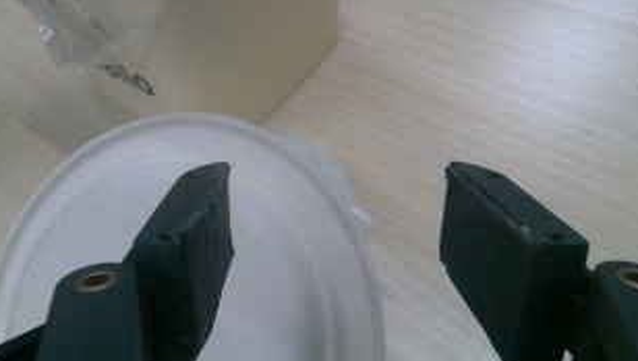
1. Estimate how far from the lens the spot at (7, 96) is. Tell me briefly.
The range from the camera to the spot at (7, 96) is 0.321 metres.
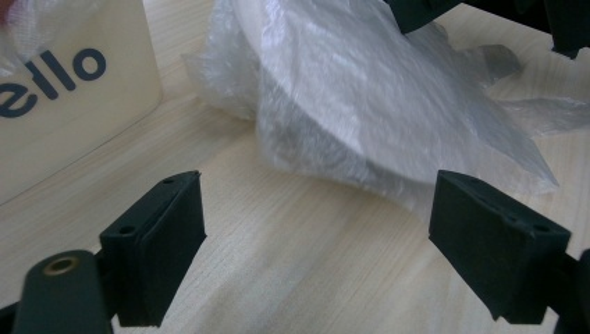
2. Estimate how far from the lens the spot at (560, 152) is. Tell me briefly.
The range from the camera to the spot at (560, 152) is 0.209 metres.
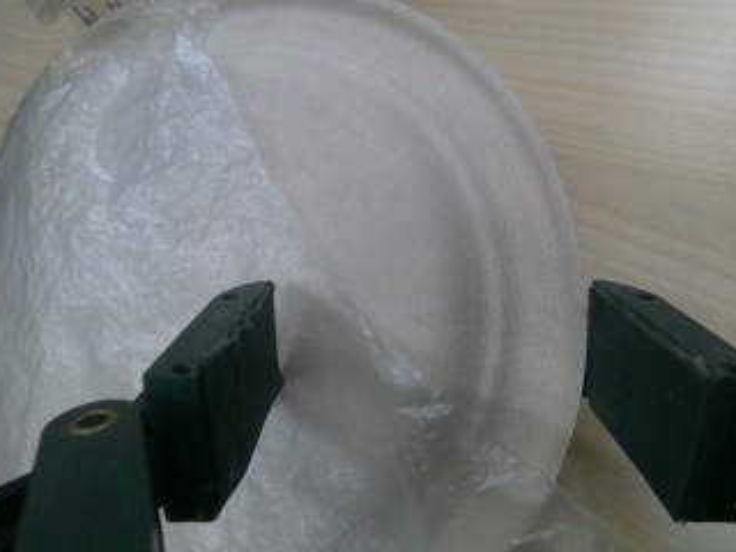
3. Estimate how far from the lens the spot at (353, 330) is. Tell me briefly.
The range from the camera to the spot at (353, 330) is 0.122 metres.
